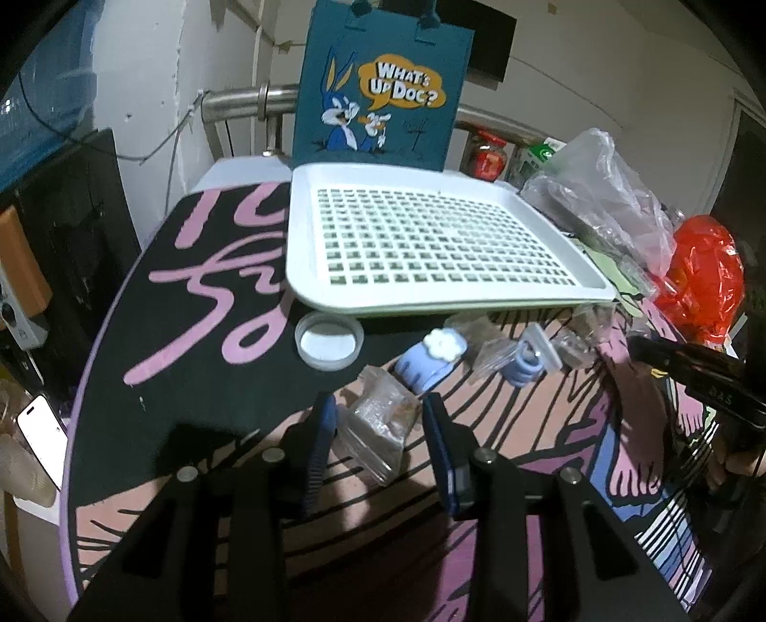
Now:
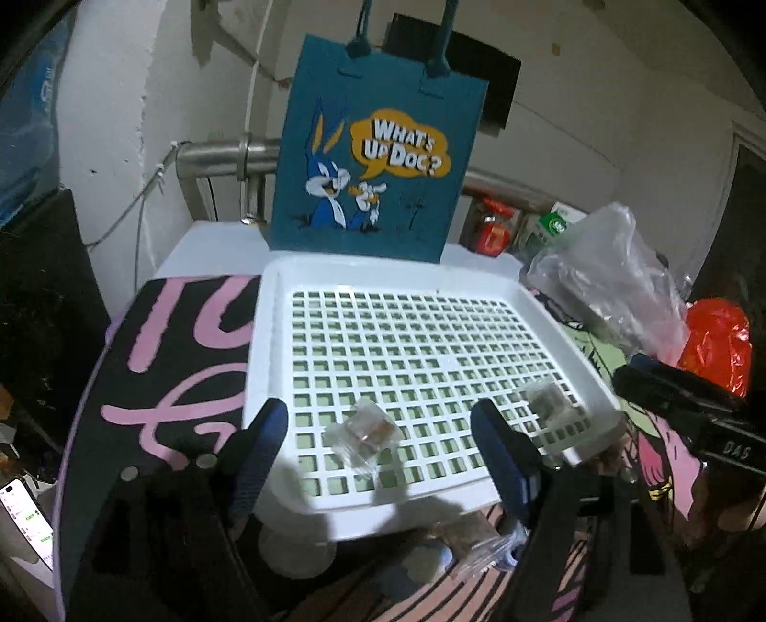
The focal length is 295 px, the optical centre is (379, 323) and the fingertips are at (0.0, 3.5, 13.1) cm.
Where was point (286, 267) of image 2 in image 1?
[312, 170]
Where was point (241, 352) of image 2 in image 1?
[277, 227]
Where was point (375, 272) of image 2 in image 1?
[386, 174]
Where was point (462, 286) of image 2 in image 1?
[461, 190]
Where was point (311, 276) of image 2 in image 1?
[334, 177]
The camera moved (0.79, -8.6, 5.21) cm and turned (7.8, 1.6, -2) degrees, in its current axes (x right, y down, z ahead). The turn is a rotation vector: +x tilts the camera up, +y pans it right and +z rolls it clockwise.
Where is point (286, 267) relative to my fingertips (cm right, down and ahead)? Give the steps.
Match in image 1: (312, 170)
Lens distortion: too large to triangulate
Depth by eye ≈ 27.9 cm
Right of the camera ≈ -9.2 cm
Down from the camera ≈ -5.6 cm
From the fingertips = (right, down, depth) - fingertips = (-9.2, -5.6, 27.9) - (0.0, 3.5, 13.1) = (-9.2, -9.1, 14.8) cm
Between the fingers? no
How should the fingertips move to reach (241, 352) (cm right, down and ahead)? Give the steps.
Match in image 1: (277, 227)
Lens distortion: too large to triangulate
Depth by eye ≈ 22.3 cm
Right of the camera ≈ -11.4 cm
Down from the camera ≈ 2.4 cm
From the fingertips = (right, down, depth) - fingertips = (-11.4, 2.4, 22.3) - (0.0, 3.5, 13.1) = (-11.4, -1.1, 9.2) cm
Between the fingers? no
